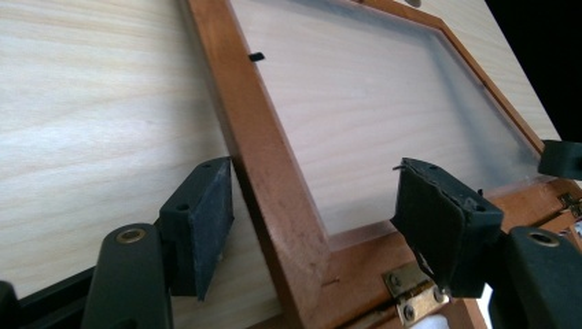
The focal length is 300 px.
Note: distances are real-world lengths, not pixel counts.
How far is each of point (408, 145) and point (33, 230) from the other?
199 mm

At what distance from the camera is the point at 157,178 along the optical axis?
0.367ft

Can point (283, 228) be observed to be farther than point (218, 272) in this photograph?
No

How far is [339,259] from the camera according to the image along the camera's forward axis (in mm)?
86

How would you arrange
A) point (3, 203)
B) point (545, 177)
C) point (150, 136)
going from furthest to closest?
point (545, 177) > point (150, 136) > point (3, 203)

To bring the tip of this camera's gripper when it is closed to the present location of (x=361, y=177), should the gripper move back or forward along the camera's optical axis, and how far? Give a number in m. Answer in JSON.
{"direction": "forward", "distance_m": 0.057}

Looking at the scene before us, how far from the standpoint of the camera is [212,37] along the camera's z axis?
0.114 m

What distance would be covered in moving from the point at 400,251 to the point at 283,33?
5.78 inches

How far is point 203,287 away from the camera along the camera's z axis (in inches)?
2.87

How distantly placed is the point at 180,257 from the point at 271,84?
0.374 feet

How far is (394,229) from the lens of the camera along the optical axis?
90 mm

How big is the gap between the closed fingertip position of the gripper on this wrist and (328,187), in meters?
0.042

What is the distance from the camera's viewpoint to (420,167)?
86 mm

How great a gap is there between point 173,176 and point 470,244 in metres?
0.100

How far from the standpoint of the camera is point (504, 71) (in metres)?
0.389

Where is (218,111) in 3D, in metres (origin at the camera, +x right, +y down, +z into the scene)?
(-0.025, -0.018, 0.103)

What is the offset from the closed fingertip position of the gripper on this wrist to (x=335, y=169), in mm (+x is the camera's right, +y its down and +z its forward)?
(15, -5, 49)

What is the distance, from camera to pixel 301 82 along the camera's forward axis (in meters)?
0.173

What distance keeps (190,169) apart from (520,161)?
24.0 cm

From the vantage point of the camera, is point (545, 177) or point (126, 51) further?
point (545, 177)

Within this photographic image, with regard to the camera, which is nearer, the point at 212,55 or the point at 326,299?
the point at 326,299

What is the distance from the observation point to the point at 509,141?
235 mm

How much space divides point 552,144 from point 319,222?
0.643ft

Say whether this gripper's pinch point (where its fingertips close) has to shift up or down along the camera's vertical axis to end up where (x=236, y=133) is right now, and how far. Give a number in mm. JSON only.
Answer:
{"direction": "up", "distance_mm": 17}

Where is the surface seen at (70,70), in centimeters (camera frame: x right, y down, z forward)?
(-8.2, -3.5, 11.0)

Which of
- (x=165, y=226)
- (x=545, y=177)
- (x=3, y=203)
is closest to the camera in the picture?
(x=165, y=226)

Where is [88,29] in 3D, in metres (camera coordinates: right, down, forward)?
(-0.082, -0.055, 0.119)
